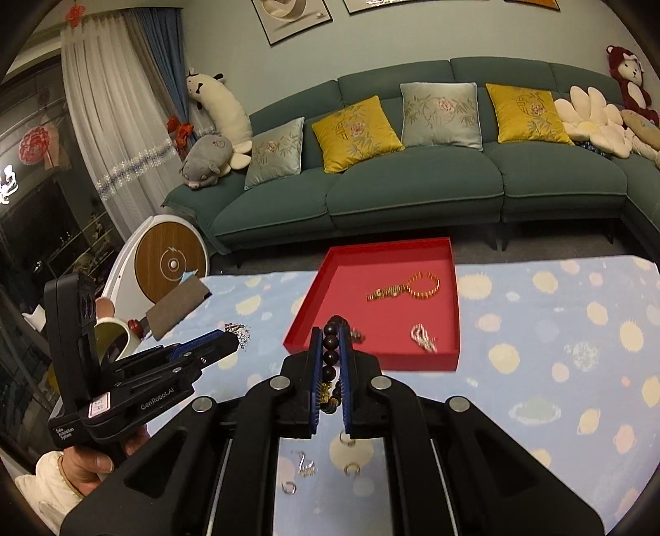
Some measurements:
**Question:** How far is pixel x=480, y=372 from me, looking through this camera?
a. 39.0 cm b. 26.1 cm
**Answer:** b.

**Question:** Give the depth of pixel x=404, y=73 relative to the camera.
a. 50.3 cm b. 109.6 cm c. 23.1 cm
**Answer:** b.

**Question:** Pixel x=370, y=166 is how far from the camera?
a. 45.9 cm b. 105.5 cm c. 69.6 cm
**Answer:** b.

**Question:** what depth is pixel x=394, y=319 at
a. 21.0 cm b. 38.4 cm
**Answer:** b.

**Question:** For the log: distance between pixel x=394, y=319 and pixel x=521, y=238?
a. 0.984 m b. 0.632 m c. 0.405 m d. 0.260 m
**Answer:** a.

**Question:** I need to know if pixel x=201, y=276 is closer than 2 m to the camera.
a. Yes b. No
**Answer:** a.

